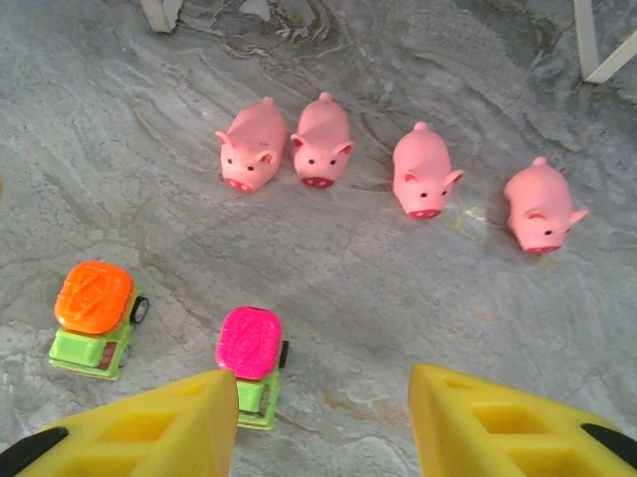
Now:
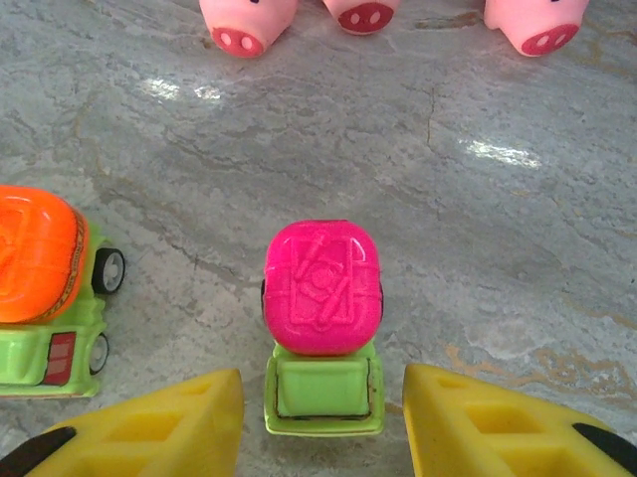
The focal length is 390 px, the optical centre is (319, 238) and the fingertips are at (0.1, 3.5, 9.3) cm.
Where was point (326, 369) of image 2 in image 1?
[242, 386]
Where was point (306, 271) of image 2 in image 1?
[240, 335]
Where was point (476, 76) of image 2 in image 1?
[381, 224]
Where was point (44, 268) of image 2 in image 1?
[112, 310]
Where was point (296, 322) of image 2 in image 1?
[230, 360]
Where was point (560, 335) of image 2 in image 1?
[393, 394]
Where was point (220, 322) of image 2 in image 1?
[195, 350]
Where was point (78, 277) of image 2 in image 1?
[125, 314]
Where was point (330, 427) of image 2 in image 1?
[241, 419]
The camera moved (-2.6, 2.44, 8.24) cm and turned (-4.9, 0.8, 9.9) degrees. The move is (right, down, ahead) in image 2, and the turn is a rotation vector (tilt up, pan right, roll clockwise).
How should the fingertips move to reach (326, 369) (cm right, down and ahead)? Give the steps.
Same point in image 1: (242, 386)
Lens distortion: small
Corrected for the turn = (242, 386) rotated by (4.9, -0.8, -9.9) degrees = (262, 360)
Disparity in x = 262 - 326 = -64 px
Pixels from centre = 262 - 319 = -57 px
Depth = (focal length · move right - pixels from centre · move ahead) / disparity = (390 · (-2.6) - (-57) · 8.24) / (-64) = (-1014 - (-469.68)) / (-64) = -544.32 / (-64) = 8.5 cm
Right of the camera = (x - centre x) · depth / focal length = (326 - 319) · 8.5 / 390 = 0.2 cm
Down from the camera = (y - centre y) · depth / focal length = (369 - 238) · 8.5 / 390 = 2.9 cm
From the fingertips = (right, down, depth) - fingertips = (0.2, 2.9, 8.5) - (0.1, 3.5, 9.3) = (0.1, -0.6, -0.8) cm
Would the fingertips close on that exact spot? maybe
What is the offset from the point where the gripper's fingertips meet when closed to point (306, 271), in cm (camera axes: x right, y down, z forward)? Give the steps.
Same point in image 1: (240, 335)
Lens distortion: small
Corrected for the turn = (240, 335) rotated by (4.9, -0.8, -9.9) degrees = (251, 313)
Disparity in x = 251 - 306 = -55 px
Pixels from centre = 251 - 319 = -68 px
Depth = (focal length · move right - pixels from centre · move ahead) / disparity = (390 · (-2.6) - (-68) · 8.24) / (-55) = (-1014 - (-560.32)) / (-55) = -453.68 / (-55) = 8.2 cm
Right of the camera = (x - centre x) · depth / focal length = (306 - 319) · 8.2 / 390 = -0.3 cm
Down from the camera = (y - centre y) · depth / focal length = (271 - 238) · 8.2 / 390 = 0.7 cm
From the fingertips = (right, down, depth) - fingertips = (-0.3, 0.7, 8.2) - (0.1, 3.5, 9.3) = (-0.4, -2.8, -1.1) cm
Would the fingertips close on that exact spot? no
